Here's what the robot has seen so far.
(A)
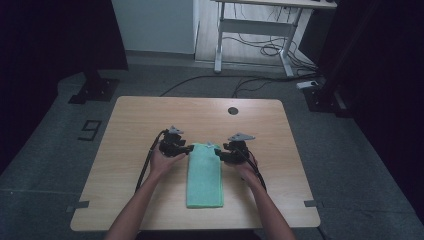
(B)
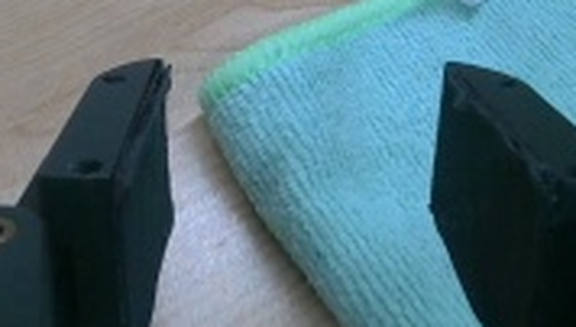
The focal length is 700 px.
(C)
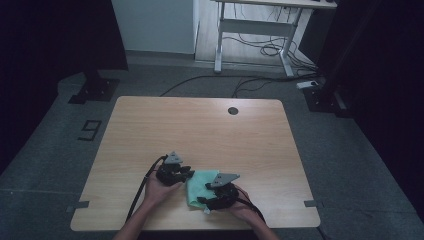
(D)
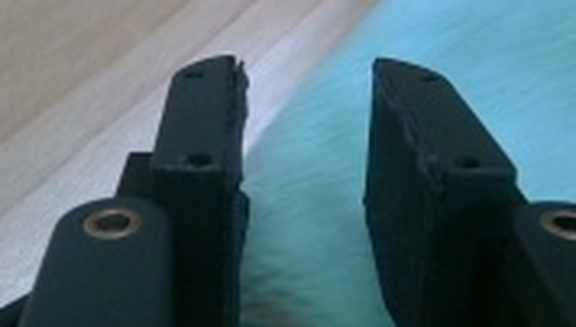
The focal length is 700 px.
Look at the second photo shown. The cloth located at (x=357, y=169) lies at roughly 13.7 centimetres from the camera.
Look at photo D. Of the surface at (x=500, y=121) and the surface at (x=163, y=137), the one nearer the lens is the surface at (x=163, y=137).
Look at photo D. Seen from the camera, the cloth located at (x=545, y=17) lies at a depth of 15.2 centimetres.
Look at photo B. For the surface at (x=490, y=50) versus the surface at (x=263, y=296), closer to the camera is the surface at (x=263, y=296).
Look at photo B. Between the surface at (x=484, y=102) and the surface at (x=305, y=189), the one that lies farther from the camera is the surface at (x=305, y=189).
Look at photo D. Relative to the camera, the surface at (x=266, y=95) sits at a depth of 14.6 centimetres.
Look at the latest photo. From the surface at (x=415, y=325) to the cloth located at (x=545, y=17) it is 9.5 centimetres.
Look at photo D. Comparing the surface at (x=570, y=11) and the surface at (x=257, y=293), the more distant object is the surface at (x=570, y=11).
